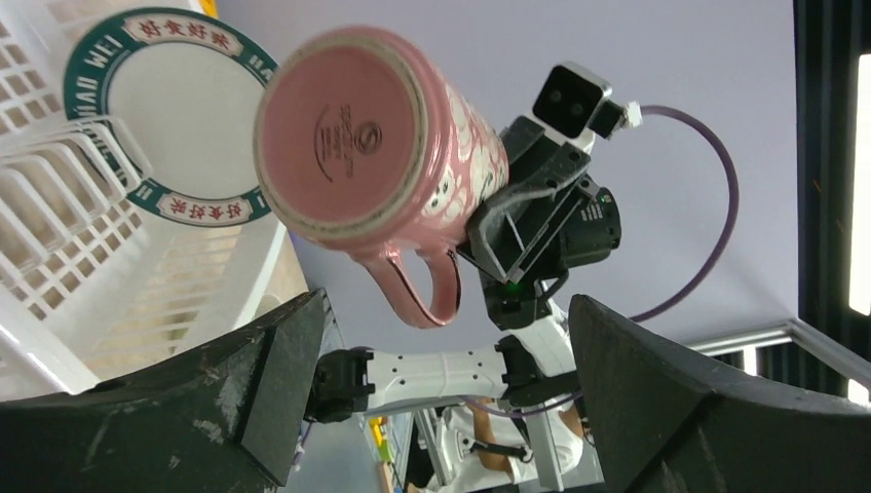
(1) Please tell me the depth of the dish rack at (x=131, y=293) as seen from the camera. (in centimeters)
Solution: 41.8 cm
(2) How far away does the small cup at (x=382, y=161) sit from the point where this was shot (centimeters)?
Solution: 16.3 cm
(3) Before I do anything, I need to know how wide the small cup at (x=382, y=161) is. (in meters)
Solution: 0.104 m
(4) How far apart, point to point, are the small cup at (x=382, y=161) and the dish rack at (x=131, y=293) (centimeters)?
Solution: 38.1 cm
